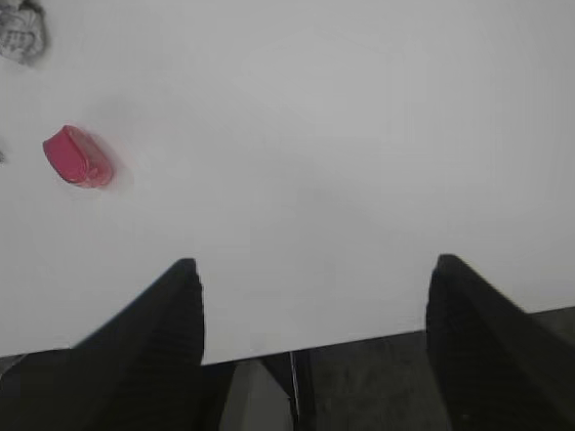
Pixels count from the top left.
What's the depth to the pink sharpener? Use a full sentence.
The distance from the camera to the pink sharpener is 29.2 centimetres.
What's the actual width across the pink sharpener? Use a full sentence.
From the image, the width of the pink sharpener is estimated at 4.0 centimetres.
